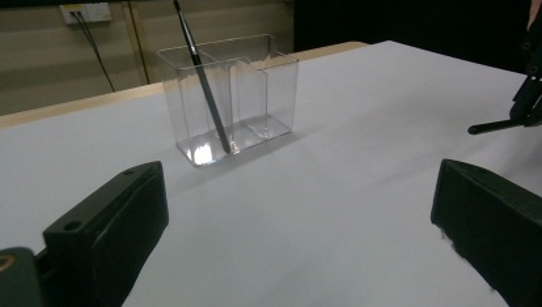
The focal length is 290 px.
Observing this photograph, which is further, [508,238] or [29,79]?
[29,79]

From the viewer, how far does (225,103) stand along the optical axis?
0.851ft

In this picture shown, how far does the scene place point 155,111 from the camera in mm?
374

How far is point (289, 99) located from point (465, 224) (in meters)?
0.25

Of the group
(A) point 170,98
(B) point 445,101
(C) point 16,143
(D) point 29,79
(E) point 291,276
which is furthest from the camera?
(D) point 29,79

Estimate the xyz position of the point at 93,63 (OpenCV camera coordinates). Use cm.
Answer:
(-78.6, -40.0, 124.9)

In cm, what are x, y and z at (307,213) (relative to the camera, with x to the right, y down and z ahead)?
(3.0, 5.0, 23.5)

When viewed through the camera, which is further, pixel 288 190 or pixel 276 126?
pixel 276 126

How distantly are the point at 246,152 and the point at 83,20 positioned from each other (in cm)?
124.5

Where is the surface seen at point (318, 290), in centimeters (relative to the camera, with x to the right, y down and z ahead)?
(3.1, 8.8, 18.1)

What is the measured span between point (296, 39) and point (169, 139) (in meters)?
1.30

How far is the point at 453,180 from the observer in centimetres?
8.2

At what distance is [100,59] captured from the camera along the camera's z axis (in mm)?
1261

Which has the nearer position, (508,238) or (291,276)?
(508,238)

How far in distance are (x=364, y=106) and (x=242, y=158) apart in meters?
0.20

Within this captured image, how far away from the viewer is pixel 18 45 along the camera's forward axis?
1.07 metres

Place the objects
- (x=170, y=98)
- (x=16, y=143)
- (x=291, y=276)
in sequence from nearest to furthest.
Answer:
(x=291, y=276)
(x=170, y=98)
(x=16, y=143)

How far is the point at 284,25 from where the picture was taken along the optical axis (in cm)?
184.0

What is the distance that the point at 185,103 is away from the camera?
0.24 metres

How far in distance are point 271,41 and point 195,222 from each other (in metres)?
0.21

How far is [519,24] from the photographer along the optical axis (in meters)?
0.83

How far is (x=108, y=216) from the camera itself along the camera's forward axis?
6.3 cm

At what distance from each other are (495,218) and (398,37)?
132.4cm
